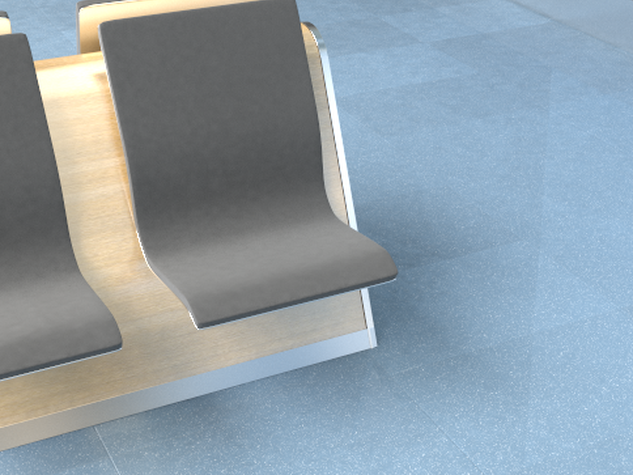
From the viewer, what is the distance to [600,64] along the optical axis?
519cm

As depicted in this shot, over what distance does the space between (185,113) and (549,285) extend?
1.23m

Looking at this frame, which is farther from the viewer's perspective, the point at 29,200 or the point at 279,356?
the point at 279,356

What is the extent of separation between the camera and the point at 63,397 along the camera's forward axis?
110 inches

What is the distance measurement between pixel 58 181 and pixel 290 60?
2.10ft

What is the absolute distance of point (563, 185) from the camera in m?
4.02

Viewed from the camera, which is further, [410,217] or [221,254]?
[410,217]

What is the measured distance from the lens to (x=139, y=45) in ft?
9.05

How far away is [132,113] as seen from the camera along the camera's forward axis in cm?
276

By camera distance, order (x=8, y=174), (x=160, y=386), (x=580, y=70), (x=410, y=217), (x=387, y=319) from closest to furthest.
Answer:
1. (x=8, y=174)
2. (x=160, y=386)
3. (x=387, y=319)
4. (x=410, y=217)
5. (x=580, y=70)

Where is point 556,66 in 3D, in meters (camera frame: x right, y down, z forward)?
(1.08, -0.77, 5.18)

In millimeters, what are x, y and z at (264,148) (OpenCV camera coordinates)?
(-126, -218, 2887)

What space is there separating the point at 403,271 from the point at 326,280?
894 mm

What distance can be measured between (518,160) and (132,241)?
1846mm

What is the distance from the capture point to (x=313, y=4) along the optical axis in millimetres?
6162

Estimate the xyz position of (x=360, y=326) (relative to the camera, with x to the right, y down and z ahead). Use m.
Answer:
(0.12, 0.24, 3.09)

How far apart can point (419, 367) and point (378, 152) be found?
1.47 metres

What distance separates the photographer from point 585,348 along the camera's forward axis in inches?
121

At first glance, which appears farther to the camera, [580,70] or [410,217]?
[580,70]

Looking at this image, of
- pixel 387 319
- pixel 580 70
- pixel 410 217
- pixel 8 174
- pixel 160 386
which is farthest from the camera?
pixel 580 70

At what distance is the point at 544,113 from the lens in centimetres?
466

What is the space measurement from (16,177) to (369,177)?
1.70 meters

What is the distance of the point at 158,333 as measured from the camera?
288 centimetres
